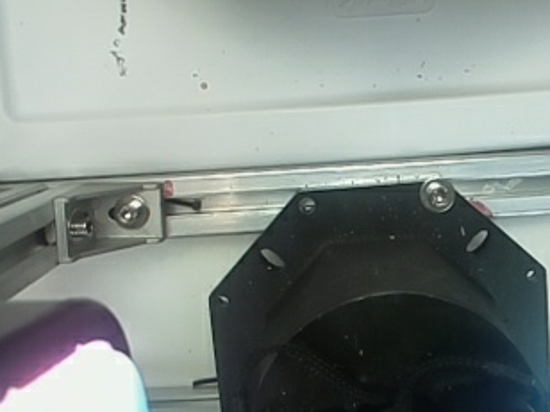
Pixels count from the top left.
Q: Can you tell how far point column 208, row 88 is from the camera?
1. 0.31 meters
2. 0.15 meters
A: 1
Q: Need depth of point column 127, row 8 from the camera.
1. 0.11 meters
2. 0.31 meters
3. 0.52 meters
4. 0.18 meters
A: 2
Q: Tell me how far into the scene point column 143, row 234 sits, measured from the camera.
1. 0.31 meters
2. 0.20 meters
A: 1
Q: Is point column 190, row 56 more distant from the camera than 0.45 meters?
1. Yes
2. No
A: 2
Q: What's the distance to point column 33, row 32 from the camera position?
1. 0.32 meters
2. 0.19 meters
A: 1
